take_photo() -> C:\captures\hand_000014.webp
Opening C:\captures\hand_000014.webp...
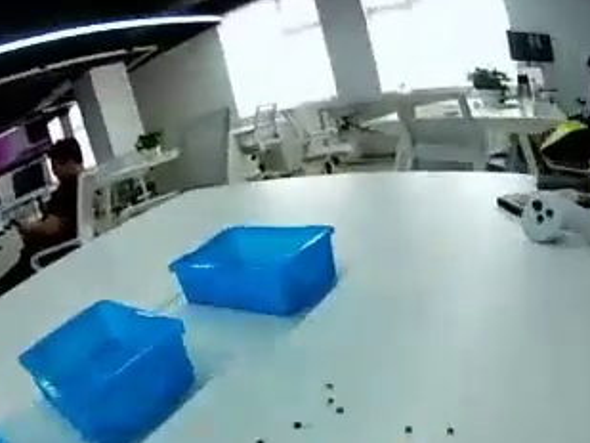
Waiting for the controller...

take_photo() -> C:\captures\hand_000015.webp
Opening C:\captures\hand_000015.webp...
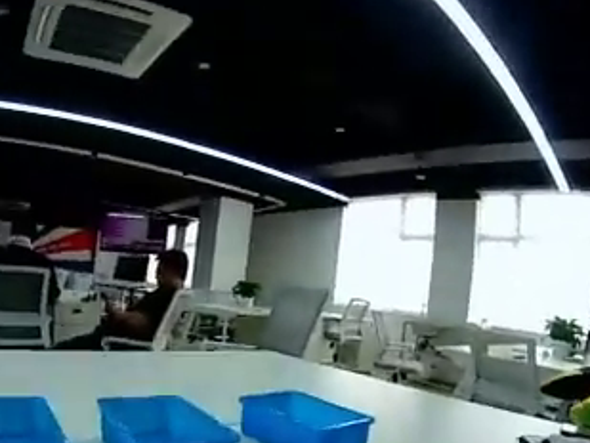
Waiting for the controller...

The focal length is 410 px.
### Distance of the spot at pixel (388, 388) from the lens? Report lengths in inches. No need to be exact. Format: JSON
{"value_in": 37}

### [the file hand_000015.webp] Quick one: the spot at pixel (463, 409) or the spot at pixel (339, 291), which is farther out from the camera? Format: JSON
{"value": "spot at pixel (339, 291)"}

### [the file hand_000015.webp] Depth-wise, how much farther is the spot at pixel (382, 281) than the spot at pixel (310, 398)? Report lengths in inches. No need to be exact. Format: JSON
{"value_in": 172}

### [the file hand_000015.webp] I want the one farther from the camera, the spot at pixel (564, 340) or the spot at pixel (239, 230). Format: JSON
{"value": "spot at pixel (239, 230)"}

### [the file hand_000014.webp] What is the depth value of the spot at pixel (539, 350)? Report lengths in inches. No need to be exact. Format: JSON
{"value_in": 11}

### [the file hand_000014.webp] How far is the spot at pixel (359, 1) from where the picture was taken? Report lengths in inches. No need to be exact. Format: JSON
{"value_in": 158}

